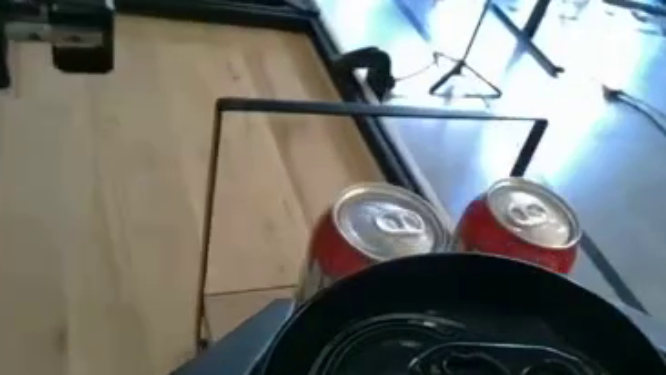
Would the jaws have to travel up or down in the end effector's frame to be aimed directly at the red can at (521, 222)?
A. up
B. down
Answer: B.
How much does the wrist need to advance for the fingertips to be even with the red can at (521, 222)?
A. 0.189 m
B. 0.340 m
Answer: A.
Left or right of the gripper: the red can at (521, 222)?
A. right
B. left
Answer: A.
